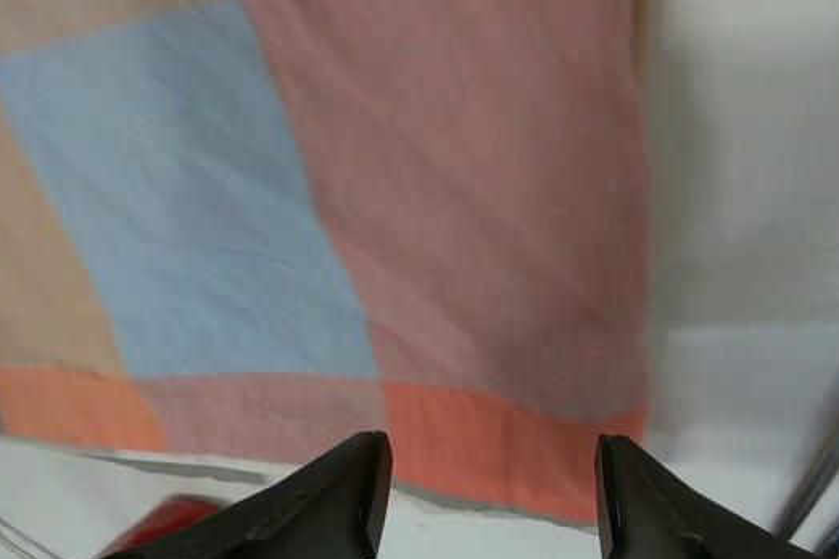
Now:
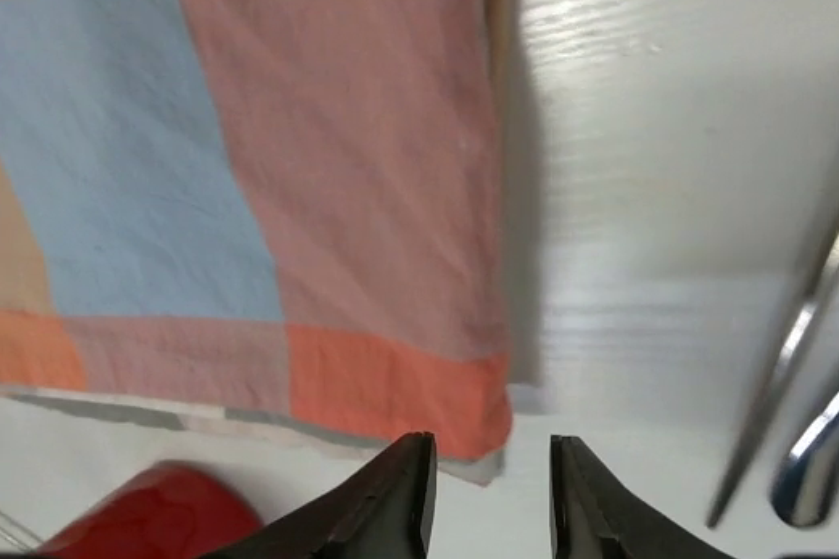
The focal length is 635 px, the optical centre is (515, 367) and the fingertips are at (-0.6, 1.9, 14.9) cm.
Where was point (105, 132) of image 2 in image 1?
[175, 185]
